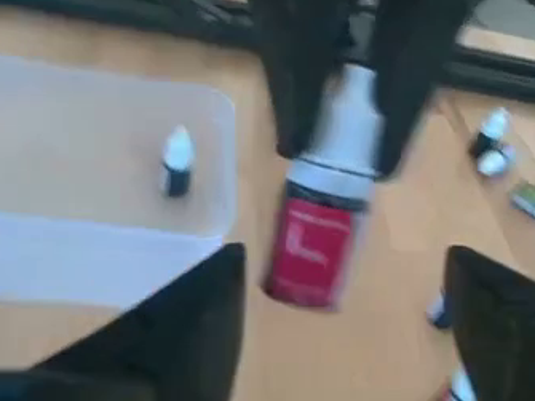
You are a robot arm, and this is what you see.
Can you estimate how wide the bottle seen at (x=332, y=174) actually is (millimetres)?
Close to 17 millimetres.
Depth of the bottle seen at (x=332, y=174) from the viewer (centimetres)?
I'd say 10.2 centimetres.
